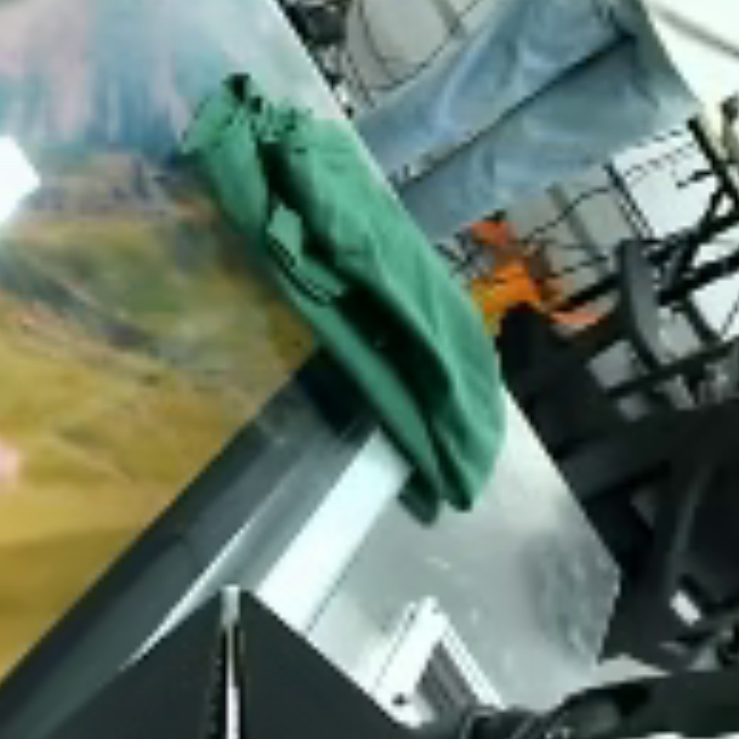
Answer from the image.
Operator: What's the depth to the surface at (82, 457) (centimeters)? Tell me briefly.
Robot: Along the camera's viewing axis, the surface at (82, 457) is 69.9 cm out.
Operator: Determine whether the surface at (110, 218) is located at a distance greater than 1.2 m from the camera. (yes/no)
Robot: No.
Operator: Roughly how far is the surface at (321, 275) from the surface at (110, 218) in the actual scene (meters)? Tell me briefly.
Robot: The 3D distance between the surface at (321, 275) and the surface at (110, 218) comes to 0.177 m.
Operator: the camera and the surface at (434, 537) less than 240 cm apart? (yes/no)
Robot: Yes.
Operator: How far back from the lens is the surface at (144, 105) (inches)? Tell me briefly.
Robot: The surface at (144, 105) has a depth from the camera of 35.8 in.
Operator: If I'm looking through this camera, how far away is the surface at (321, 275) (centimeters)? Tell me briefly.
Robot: In this image, the depth of the surface at (321, 275) is roughly 94.3 cm.
